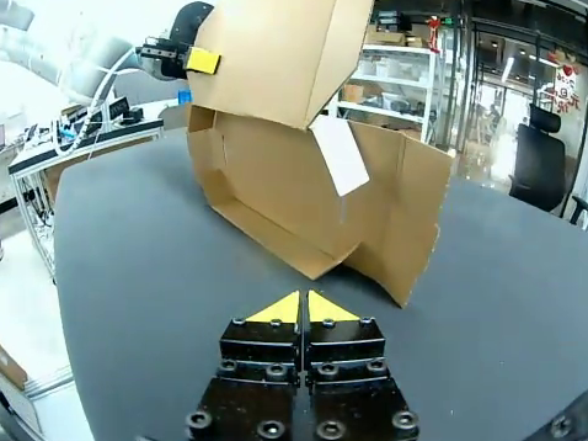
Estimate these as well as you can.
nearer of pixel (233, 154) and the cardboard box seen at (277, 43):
The cardboard box seen at (277, 43).
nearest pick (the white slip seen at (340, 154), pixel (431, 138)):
The white slip seen at (340, 154).
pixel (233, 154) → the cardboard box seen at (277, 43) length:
17.9 centimetres.
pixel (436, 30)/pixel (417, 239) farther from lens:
Pixel (436, 30).
